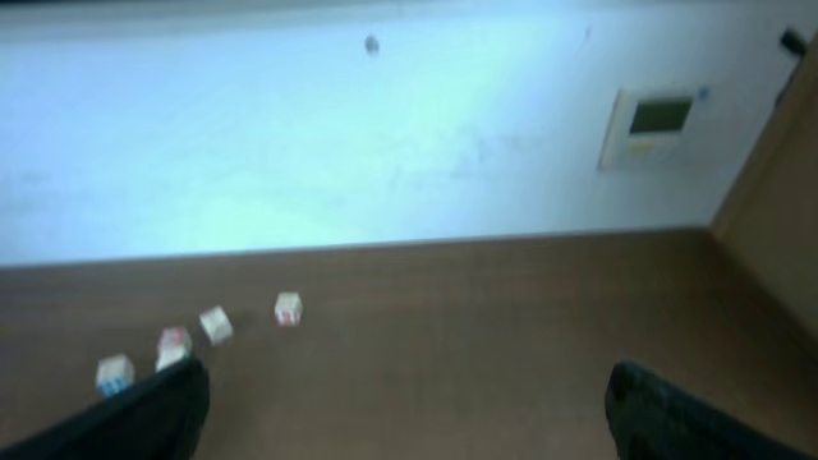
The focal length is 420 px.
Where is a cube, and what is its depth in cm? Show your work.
Pixel: (288, 304)
Endpoints: (288, 293), (288, 326)
Size in pixels = 326 − 293 = 33 px
Actual size ≈ 4.8 cm
Depth = focal length × actual size ÷ size in pixels = 420 × 4.8 ÷ 33 = 61.1 cm
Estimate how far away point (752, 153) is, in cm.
65.3
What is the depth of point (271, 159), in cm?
62.4
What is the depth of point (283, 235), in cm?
72.0
